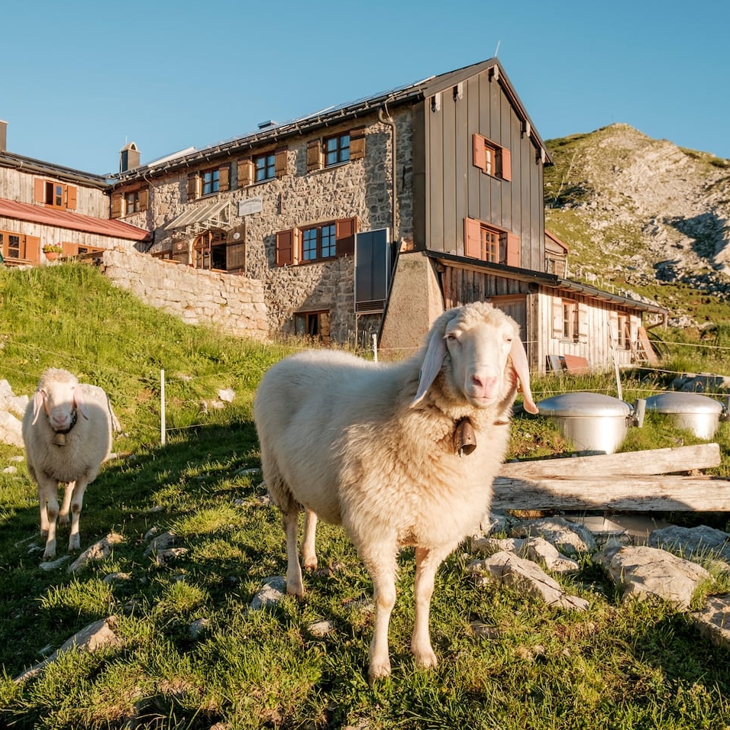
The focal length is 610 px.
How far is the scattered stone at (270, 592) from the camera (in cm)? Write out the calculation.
Opposite edges: (281, 576), (261, 609)
True span ≈ 28.6 cm
Apparent span = √((281 - 261)² + (609 - 576)²) = 39 px
Depth = focal length · true span / apparent span = 610 · 28.6 / 39 = 447.3 cm
